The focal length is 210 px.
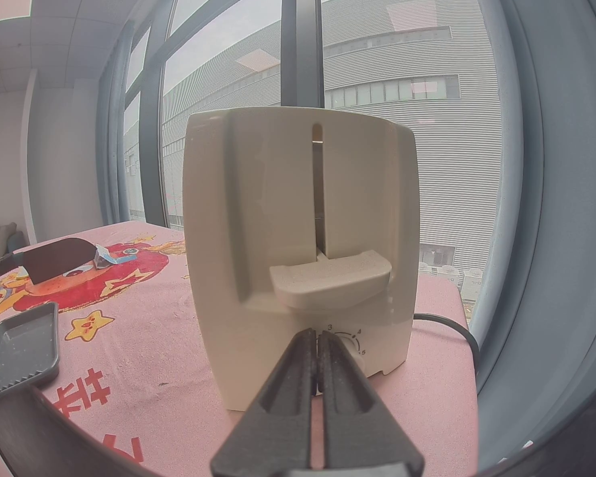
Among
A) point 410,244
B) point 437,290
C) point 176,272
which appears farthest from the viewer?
point 176,272

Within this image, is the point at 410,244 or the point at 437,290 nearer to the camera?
the point at 410,244

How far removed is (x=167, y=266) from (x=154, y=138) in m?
1.621

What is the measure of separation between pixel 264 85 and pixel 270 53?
151 millimetres

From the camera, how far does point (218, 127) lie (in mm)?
72

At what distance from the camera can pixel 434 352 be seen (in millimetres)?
134

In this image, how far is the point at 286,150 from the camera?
8.0 centimetres

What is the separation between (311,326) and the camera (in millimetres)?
94

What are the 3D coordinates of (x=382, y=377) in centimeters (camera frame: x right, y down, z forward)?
(5.6, 9.7, 12.3)

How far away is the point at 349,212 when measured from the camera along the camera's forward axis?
94 millimetres

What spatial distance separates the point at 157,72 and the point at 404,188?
2113mm

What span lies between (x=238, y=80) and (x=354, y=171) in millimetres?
1082

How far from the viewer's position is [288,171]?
0.081 metres

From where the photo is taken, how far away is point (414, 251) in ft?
0.357

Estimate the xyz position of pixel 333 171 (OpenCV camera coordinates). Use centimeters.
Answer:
(1.5, -2.9, 8.7)

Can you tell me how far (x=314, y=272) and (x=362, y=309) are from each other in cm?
3.9

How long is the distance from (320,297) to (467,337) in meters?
0.160

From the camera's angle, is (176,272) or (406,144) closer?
(406,144)

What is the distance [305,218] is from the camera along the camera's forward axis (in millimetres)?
88

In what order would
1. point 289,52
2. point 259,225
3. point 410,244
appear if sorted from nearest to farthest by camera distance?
1. point 259,225
2. point 410,244
3. point 289,52

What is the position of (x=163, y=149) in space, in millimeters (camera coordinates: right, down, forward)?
(-1062, -677, 1407)

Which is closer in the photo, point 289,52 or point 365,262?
point 365,262

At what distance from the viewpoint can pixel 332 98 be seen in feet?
1.864
